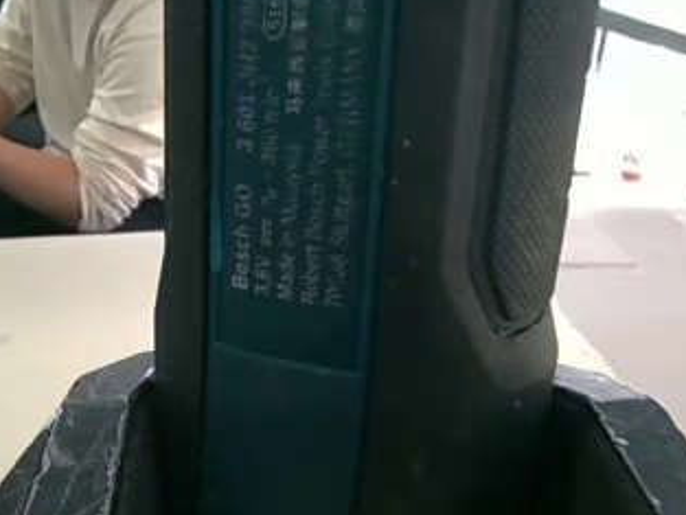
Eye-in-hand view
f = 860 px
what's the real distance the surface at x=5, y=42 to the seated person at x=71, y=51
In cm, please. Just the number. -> 15.9
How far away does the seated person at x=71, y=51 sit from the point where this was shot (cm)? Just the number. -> 115.5
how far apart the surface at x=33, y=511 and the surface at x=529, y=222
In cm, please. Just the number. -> 4.4
